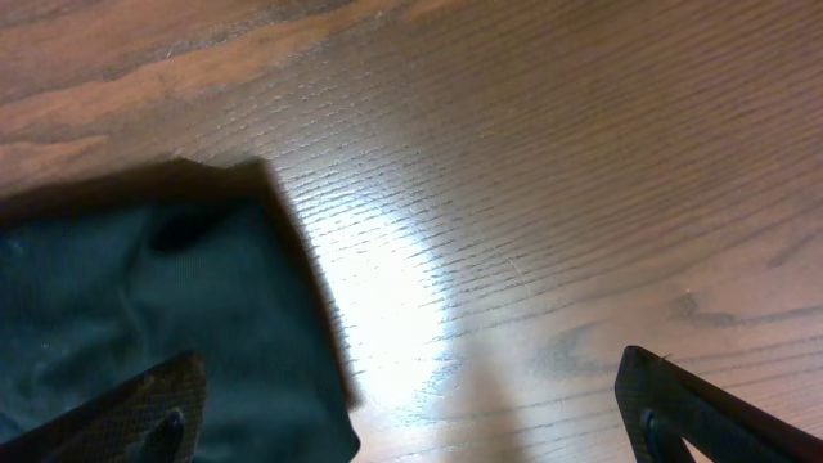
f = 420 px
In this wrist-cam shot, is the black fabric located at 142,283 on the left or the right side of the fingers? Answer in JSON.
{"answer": "left"}
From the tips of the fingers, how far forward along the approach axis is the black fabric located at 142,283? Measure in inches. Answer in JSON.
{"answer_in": 3.6}
